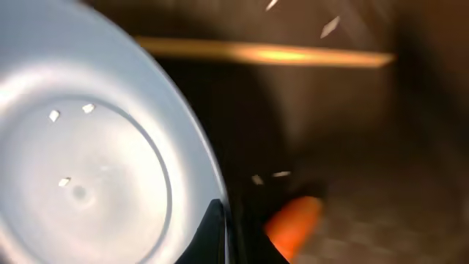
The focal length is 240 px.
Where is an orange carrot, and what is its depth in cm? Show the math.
Position in the image: (294, 218)
Edge pixels: (282, 208), (309, 235)
Size in the image = √((309 - 282)² + (235 - 208)²) = 38 px
Physical size ≈ 1.9 cm
Distance from the camera = focal length · physical size / size in the image = 240 · 1.9 / 38 = 12.0 cm
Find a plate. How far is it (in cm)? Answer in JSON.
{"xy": [87, 147], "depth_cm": 13.8}
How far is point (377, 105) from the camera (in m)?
0.120
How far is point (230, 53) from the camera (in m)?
0.123
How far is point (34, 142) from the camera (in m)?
0.143
